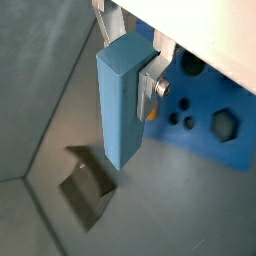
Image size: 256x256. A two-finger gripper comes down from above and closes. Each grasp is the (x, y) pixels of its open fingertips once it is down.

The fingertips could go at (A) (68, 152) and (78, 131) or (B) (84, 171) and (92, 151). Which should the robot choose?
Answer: B

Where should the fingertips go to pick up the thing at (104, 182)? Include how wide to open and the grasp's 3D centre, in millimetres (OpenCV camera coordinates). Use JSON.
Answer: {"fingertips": [[87, 177], [100, 156]], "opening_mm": 54, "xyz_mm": [-75, 71, 374]}

